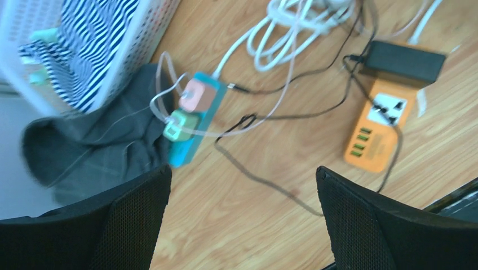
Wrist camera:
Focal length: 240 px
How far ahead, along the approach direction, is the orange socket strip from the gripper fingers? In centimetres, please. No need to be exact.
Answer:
11 cm
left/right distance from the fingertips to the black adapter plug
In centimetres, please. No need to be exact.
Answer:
16 cm right
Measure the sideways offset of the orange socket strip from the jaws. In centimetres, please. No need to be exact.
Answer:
16 cm right
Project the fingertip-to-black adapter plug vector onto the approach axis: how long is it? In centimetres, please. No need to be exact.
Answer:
13 cm
